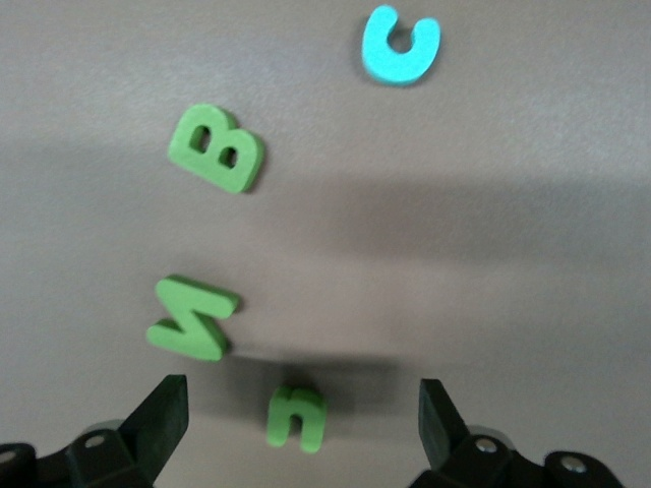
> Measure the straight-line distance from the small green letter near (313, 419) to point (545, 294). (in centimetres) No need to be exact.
10 cm
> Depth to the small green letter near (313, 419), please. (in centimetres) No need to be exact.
16 cm
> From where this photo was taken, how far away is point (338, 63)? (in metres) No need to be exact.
0.14 m
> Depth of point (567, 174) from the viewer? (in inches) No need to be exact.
6 in
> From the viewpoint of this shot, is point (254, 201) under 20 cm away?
yes
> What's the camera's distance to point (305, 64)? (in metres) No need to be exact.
0.14 m
